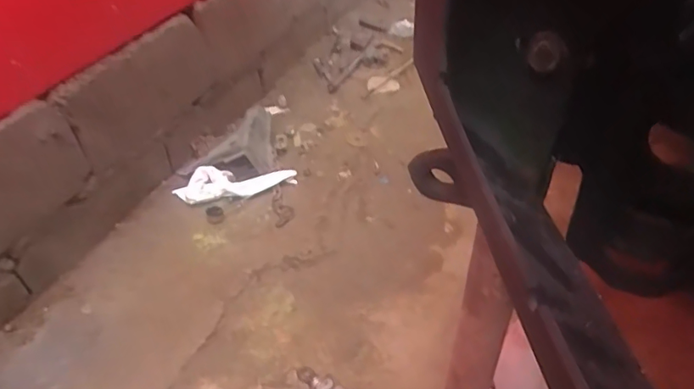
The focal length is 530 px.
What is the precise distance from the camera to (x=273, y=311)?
1.031 metres

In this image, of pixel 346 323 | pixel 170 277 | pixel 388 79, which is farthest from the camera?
pixel 388 79

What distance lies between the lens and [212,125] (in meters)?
1.345

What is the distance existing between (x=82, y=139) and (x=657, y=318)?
3.784 feet

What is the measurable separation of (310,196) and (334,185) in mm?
65

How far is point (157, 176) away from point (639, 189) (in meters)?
1.136

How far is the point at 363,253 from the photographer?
3.737 feet

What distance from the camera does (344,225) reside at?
1180mm

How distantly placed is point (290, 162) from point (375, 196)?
0.840ft

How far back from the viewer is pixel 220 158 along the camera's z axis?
1.266m

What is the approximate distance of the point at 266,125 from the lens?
1.352 m

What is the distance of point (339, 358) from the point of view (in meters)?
0.956

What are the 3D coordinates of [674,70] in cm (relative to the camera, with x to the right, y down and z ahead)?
(17.6, -6.7, 27.7)

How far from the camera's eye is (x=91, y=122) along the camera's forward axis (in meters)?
1.048

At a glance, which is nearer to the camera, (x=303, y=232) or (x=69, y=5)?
(x=69, y=5)

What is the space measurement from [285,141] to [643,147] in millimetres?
1180

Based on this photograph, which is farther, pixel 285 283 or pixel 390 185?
pixel 390 185

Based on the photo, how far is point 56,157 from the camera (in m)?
1.002

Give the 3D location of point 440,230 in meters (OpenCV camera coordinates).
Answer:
(0.208, 0.079, 1.167)

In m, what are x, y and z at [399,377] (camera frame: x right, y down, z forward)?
(0.092, 0.321, 0.923)

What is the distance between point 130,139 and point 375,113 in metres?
0.628

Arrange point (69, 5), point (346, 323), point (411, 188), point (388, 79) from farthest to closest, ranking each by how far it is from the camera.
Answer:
1. point (388, 79)
2. point (411, 188)
3. point (346, 323)
4. point (69, 5)
